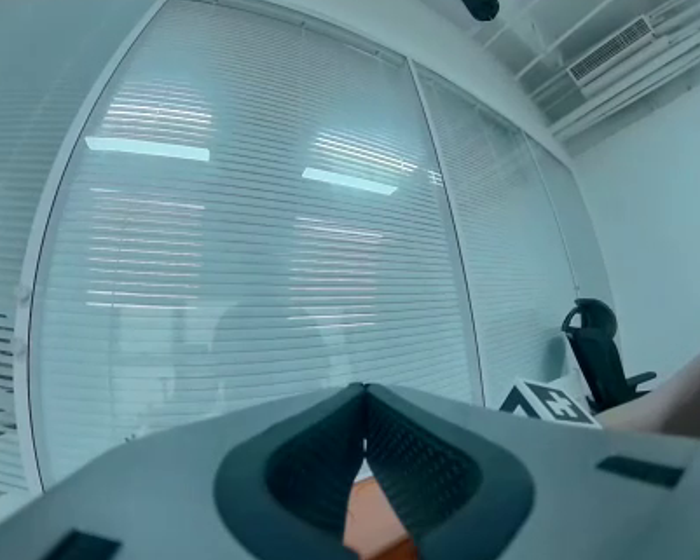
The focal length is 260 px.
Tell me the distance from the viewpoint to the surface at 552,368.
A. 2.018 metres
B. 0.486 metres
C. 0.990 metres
C
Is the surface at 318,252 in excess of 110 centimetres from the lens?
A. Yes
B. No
B
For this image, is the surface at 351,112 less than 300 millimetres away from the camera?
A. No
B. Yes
A
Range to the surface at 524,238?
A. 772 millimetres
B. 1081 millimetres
B
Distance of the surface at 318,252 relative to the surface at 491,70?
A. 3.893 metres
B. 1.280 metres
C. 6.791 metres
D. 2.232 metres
D
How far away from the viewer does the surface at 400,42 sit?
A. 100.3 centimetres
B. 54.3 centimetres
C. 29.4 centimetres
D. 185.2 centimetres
A
